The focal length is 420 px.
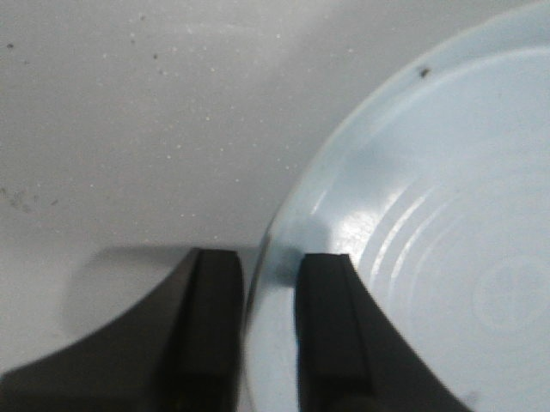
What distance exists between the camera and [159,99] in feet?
0.375

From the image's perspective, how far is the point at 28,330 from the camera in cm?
12.8

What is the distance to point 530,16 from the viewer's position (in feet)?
0.389

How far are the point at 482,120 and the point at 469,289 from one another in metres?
0.054

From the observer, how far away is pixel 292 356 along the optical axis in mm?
133

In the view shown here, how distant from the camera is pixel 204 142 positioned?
0.390ft

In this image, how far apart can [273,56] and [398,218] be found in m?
0.060

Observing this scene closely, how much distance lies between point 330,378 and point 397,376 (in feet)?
0.037

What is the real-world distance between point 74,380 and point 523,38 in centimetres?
13.4

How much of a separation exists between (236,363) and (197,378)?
0.013 meters

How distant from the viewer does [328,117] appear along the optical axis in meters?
0.121

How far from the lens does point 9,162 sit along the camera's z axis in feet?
0.373

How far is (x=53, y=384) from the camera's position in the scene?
2.38 inches

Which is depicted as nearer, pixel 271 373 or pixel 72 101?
pixel 72 101

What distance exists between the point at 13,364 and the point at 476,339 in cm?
14.9

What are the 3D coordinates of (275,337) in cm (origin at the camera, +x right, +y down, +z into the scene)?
(0.0, 4.6, 13.0)

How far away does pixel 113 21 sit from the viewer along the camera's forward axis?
0.108m

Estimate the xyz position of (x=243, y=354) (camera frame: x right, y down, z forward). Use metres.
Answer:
(-0.010, 0.051, 0.129)

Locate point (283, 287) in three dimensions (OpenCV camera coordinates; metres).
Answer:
(0.002, 0.030, 0.127)
